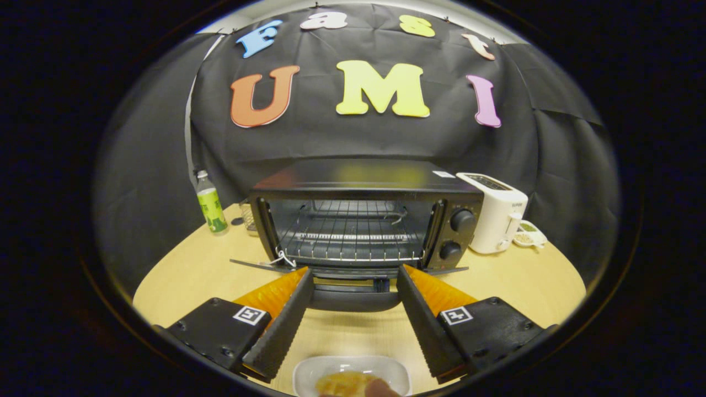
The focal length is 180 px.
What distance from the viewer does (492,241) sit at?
30.0 centimetres

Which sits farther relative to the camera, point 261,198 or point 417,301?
point 261,198

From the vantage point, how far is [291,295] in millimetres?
95

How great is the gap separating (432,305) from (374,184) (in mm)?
176

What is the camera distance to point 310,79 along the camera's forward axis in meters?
0.495

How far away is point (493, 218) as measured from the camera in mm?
285

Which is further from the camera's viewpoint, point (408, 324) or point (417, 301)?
point (408, 324)

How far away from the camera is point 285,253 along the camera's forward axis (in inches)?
11.50

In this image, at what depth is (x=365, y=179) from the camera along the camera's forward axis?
0.247 metres

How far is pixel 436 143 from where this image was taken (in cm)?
58.4

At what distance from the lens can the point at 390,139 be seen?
0.580 metres

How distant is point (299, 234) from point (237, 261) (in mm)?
170

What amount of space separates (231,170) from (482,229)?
85.5 cm

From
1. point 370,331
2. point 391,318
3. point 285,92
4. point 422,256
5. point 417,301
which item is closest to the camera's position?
point 417,301

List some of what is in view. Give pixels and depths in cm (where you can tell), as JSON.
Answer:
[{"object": "white dish", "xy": [309, 372]}, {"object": "yellowish food", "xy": [342, 383]}, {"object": "white pop-up toaster", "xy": [496, 212], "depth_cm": 27.8}, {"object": "clear bottle", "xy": [211, 208]}, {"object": "small wire basket", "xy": [247, 216]}, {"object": "toaster oven", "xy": [364, 214], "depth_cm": 45.0}]

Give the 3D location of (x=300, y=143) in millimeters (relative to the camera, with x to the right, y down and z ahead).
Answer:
(-200, -234, 569)

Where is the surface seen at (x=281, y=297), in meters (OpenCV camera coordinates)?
(-0.050, 0.071, 0.090)

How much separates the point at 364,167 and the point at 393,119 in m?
0.376
